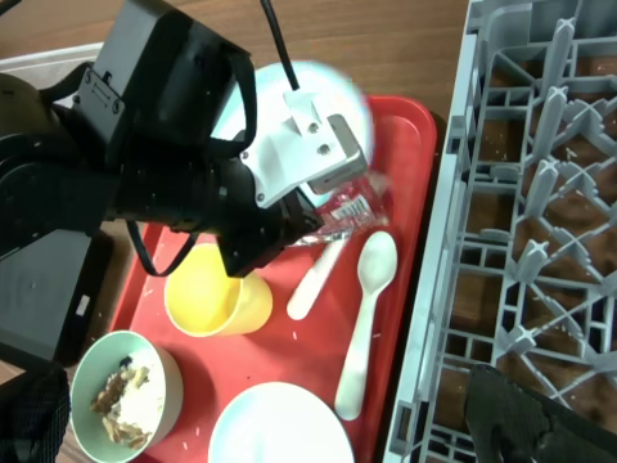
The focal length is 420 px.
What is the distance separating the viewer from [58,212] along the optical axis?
0.187 metres

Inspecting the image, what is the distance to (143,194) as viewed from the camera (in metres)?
0.222

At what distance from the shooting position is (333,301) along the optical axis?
380 millimetres

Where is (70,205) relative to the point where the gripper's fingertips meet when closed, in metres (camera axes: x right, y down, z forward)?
(-0.104, -0.047, 0.094)

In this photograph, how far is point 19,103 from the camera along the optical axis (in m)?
0.175

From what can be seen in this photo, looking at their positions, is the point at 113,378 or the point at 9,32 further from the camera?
the point at 9,32

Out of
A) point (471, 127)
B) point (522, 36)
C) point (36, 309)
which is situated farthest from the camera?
point (36, 309)

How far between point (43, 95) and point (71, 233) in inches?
15.13

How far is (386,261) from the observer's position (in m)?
0.368

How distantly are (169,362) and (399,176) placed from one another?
27.9 centimetres

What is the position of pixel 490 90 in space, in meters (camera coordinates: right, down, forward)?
(0.156, -0.122, 0.376)

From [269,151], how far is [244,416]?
222mm

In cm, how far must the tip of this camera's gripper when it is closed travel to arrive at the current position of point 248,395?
26.7

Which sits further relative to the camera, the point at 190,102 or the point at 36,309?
the point at 36,309

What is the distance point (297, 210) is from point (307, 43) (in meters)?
0.283

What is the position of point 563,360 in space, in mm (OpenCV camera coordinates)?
(175, 90, 306)

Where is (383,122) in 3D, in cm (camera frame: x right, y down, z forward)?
(7.2, -10.7, 41.9)

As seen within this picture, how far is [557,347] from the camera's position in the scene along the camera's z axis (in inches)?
12.19

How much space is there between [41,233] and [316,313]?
24.7cm

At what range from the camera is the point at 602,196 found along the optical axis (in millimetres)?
333

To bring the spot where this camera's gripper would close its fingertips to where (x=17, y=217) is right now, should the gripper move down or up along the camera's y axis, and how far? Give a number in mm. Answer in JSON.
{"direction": "up", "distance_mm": 41}

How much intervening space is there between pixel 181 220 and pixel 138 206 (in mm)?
32

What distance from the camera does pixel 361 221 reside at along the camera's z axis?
37.3 cm

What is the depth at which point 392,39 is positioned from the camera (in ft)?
1.482

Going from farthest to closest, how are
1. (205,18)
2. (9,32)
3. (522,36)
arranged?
(9,32) > (205,18) > (522,36)

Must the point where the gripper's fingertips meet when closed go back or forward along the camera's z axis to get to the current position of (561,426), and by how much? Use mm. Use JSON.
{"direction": "back", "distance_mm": 24}

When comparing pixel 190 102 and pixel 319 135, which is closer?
pixel 190 102
